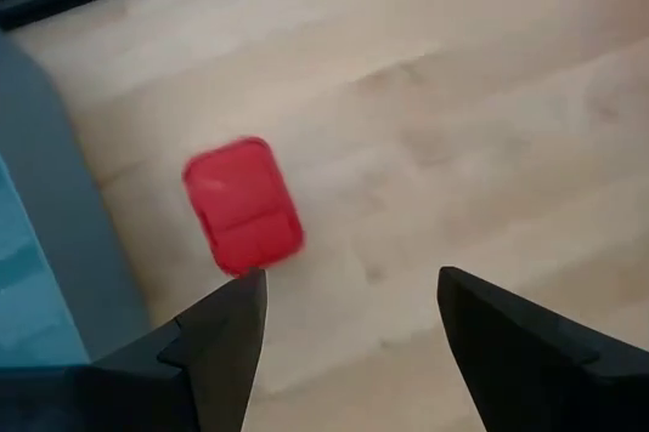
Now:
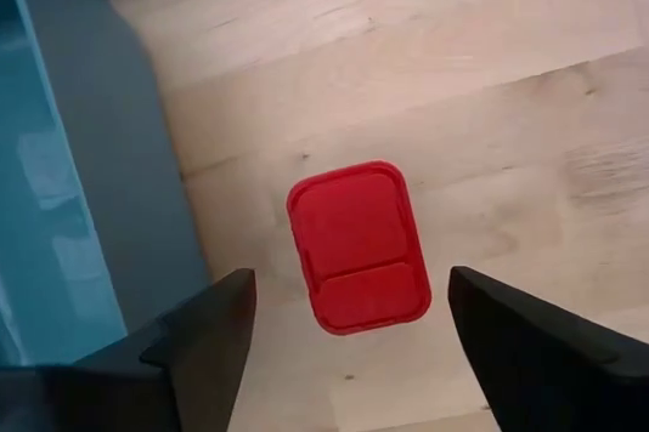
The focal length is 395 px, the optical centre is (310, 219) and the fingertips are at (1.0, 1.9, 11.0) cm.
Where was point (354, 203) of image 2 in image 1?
[235, 168]
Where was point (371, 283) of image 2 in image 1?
[256, 230]
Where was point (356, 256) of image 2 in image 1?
[242, 210]
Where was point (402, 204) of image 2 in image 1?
[271, 164]
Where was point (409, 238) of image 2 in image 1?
[280, 191]
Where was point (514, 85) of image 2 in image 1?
[358, 83]
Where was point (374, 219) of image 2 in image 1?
[253, 178]
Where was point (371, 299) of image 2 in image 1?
[257, 243]
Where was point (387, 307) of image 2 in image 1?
[270, 248]
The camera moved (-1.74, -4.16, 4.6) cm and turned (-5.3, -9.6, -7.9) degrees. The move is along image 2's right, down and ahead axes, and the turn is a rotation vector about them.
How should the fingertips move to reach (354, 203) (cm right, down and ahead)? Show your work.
Same point in image 1: (235, 168)
Lens distortion: small
Corrected for the turn = (235, 168) rotated by (5.3, 9.6, 7.9) degrees = (311, 126)
Parallax in y = 126 − 203 = -77 px
Pixels from centre = 126 − 219 = -93 px
Depth = (focal length × move down − pixels from centre × move ahead) ÷ parallax = (395 × (-4.16) − (-93) × 4.6) ÷ (-77) = (-1643.2 − (-427.8)) ÷ (-77) = -1215.4 ÷ (-77) = 15.8 cm
Right of the camera = (x − centre x) × depth ÷ focal length = (354 − 310) × 15.8 ÷ 395 = 1.8 cm
Down from the camera = (y − centre y) × depth ÷ focal length = (203 − 219) × 15.8 ÷ 395 = -0.6 cm
Offset = (right, down, depth) − fingertips = (1.8, -0.6, 15.8) − (1.0, 1.9, 11.0) = (0.8, -2.5, 4.8) cm
If I closed now, would that point be between the fingertips? no
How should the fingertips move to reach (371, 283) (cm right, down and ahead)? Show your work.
Same point in image 1: (256, 230)
Lens distortion: small
Corrected for the turn = (256, 230) rotated by (5.3, 9.6, 7.9) degrees = (324, 191)
Parallax in y = 191 − 283 = -92 px
Pixels from centre = 191 − 219 = -28 px
Depth = (focal length × move down − pixels from centre × move ahead) ÷ parallax = (395 × (-4.16) − (-28) × 4.6) ÷ (-92) = (-1643.2 − (-128.8)) ÷ (-92) = -1514.4 ÷ (-92) = 16.5 cm
Right of the camera = (x − centre x) × depth ÷ focal length = (371 − 310) × 16.5 ÷ 395 = 2.5 cm
Down from the camera = (y − centre y) × depth ÷ focal length = (283 − 219) × 16.5 ÷ 395 = 2.7 cm
Offset = (right, down, depth) − fingertips = (2.5, 2.7, 16.5) − (1.0, 1.9, 11.0) = (1.5, 0.8, 5.5) cm
If I closed now, would that point be between the fingertips? no
